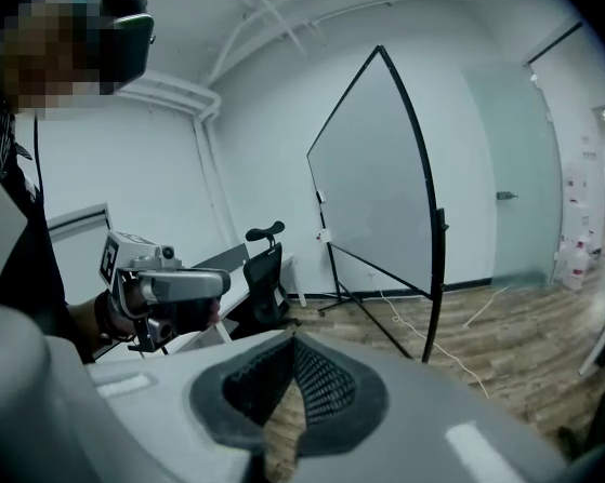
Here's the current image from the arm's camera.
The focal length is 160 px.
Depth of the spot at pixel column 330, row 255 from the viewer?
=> 182.7 centimetres
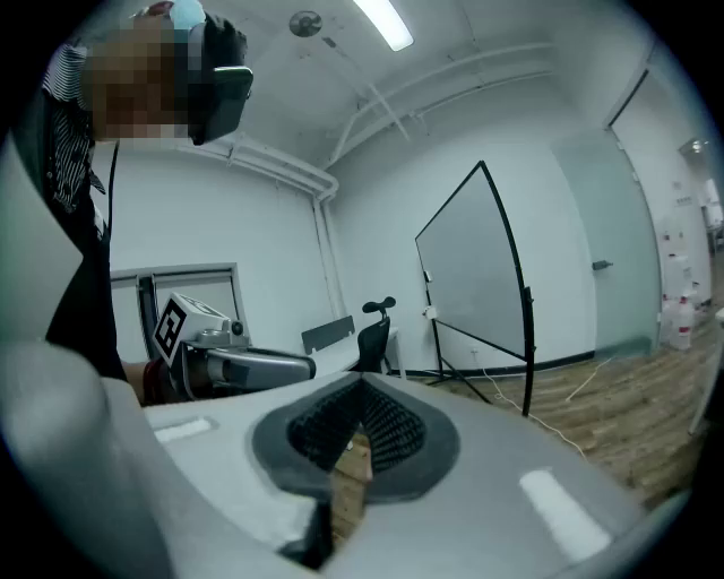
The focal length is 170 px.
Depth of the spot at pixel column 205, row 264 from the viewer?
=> 118.5 centimetres
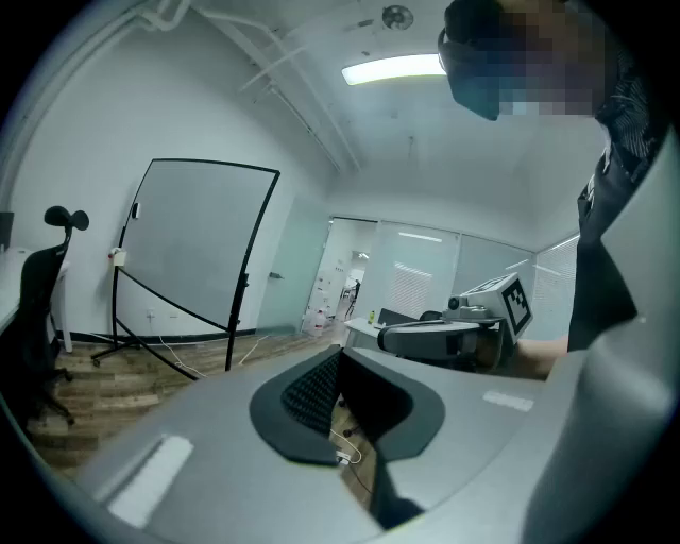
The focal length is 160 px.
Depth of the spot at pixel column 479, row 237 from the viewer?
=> 189.1 centimetres
